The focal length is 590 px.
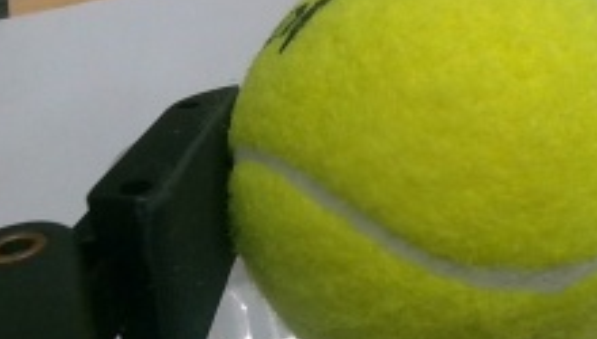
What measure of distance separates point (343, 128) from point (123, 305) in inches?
1.51

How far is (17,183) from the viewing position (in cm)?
23.9

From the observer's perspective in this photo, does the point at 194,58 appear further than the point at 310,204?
Yes

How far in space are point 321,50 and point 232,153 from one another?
1.04 inches

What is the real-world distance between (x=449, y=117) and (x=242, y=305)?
0.147m

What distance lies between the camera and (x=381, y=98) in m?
0.075

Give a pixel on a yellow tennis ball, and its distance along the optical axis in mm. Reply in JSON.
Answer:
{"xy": [451, 166], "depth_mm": 71}

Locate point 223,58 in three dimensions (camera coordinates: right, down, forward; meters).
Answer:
(-0.030, -0.046, 0.254)

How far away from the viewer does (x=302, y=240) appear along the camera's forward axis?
0.269 ft

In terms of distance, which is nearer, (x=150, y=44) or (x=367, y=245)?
(x=367, y=245)

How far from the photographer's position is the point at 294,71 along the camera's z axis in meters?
0.085

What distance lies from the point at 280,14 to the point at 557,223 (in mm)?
209

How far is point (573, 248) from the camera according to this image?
70 mm

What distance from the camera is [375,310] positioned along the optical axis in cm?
7.7

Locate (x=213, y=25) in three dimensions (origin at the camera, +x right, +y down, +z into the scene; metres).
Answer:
(-0.035, -0.061, 0.263)

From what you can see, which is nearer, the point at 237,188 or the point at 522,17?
the point at 522,17

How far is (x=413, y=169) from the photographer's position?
7.2cm

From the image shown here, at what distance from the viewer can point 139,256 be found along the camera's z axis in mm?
80
